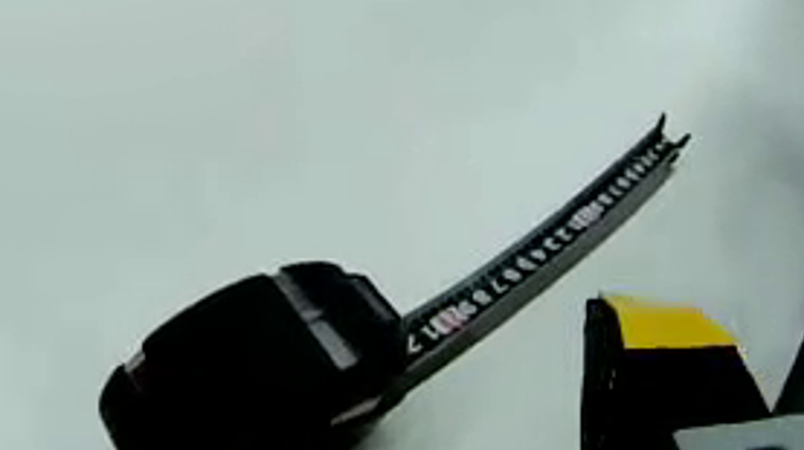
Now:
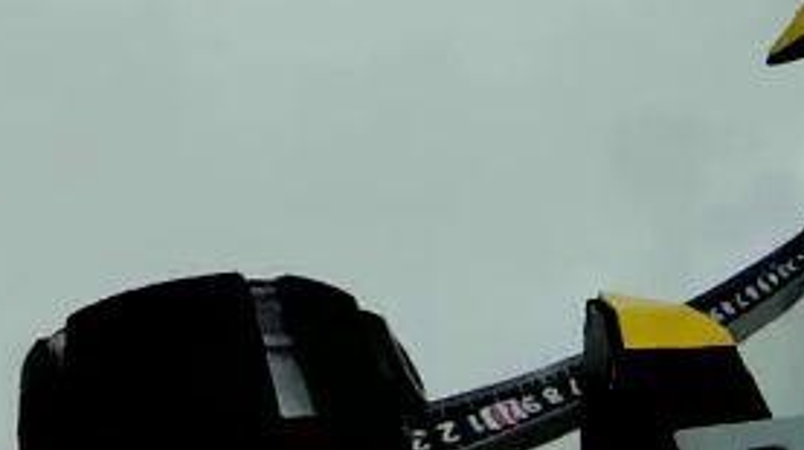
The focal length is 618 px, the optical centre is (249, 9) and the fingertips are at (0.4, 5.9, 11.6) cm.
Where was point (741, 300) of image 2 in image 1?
[615, 190]
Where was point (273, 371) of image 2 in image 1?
[318, 337]
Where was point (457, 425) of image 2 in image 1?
[416, 336]
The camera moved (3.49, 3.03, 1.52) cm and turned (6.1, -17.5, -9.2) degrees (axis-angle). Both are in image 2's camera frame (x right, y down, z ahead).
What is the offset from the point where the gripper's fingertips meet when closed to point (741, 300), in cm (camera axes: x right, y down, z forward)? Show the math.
In image 1: (615, 190)
Lens distortion: too large to triangulate
Estimated depth ≈ 17.8 cm
Right of the camera ≈ 21.0 cm
Down from the camera ≈ 12.4 cm
Offset = (right, down, depth) − fingertips = (21.0, 12.4, 17.8) − (0.4, 5.9, 11.6) = (20.6, 6.5, 6.2) cm
Would closing now pinch that exact spot? no
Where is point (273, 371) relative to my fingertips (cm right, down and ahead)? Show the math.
In image 1: (318, 337)
Lens distortion: large, but it mostly cancels out here
Without the rotation = (318, 337) rotated by (-6.1, 17.5, 9.2) degrees = (464, 481)
Shift in x = 464 − 273 = 191 px
Pixels from centre = 464 − 249 = 215 px
Depth = (focal length × move right − pixels from centre × move ahead) ÷ shift = (618 × 3.49 − 215 × 1.52) ÷ 191 = (2156.82 − 326.8) ÷ 191 = 1830.02 ÷ 191 = 9.6 cm
Right of the camera ≈ 0.4 cm
Down from the camera ≈ 6.4 cm
Offset = (right, down, depth) − fingertips = (0.4, 6.4, 9.6) − (0.4, 5.9, 11.6) = (0.0, 0.5, -2.0) cm
Would closing now pinch that exact spot? yes
